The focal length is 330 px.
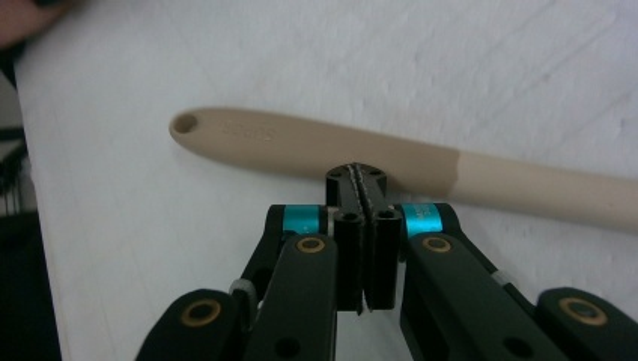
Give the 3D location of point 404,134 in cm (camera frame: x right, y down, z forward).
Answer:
(3.1, -1.6, 11.9)

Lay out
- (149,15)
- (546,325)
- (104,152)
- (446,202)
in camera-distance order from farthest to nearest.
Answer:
(149,15)
(104,152)
(446,202)
(546,325)

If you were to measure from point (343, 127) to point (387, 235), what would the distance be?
1.61 inches

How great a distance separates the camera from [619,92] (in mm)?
98

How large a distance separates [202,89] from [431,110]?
114mm

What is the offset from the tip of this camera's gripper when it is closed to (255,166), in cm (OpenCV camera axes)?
(-3.4, -1.2, 1.4)

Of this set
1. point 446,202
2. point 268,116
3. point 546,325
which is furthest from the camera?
point 268,116

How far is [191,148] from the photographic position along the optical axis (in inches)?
5.69

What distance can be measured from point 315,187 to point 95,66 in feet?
0.64

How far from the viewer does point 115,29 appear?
0.22 m

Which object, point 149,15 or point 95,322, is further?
point 149,15

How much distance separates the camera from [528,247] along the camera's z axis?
0.09 m

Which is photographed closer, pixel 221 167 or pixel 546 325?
pixel 546 325

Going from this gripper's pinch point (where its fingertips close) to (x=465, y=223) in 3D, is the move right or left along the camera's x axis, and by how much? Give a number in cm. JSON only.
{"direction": "right", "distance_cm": 3.7}

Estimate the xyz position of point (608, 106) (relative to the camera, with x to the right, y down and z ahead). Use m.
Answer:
(0.087, -0.022, 0.098)

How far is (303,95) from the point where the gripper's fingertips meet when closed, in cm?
5.4

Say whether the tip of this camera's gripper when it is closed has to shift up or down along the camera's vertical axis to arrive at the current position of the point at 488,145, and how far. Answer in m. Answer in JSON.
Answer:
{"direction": "up", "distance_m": 0.018}

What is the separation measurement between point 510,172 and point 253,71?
0.389 ft

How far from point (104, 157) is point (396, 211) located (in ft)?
0.57

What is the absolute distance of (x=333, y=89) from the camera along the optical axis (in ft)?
0.45

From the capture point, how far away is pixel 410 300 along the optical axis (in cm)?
7.2

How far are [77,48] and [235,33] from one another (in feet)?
0.46

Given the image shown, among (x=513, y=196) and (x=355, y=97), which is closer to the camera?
(x=513, y=196)

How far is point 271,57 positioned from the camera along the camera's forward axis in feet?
0.51

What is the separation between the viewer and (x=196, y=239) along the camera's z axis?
139 mm

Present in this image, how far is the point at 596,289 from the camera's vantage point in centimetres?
8.6

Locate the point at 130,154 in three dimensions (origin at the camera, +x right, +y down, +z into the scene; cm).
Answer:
(-10.1, -1.3, 17.3)
